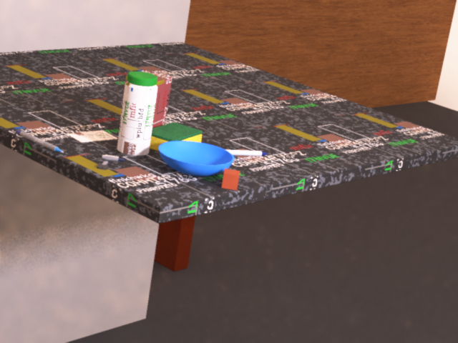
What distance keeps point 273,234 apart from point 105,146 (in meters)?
2.237

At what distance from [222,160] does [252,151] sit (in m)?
0.132

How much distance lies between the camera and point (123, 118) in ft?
6.723

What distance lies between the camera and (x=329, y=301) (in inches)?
147.92

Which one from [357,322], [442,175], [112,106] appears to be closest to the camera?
[112,106]

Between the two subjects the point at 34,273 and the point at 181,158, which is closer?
the point at 181,158

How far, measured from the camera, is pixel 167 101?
2.217m

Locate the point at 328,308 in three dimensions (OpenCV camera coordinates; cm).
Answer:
(33.4, 45.9, 370.0)

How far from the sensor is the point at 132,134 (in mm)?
2046

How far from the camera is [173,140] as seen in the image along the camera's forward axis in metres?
2.100

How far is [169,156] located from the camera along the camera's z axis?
2061mm

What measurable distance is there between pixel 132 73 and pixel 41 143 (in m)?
0.213

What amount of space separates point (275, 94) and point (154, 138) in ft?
2.155

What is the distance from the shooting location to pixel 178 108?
8.040 feet

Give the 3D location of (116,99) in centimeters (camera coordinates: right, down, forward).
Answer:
(-24.9, -15.9, 244.0)

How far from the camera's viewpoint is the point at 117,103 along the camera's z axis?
2412 mm

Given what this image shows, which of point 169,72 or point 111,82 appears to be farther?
point 169,72
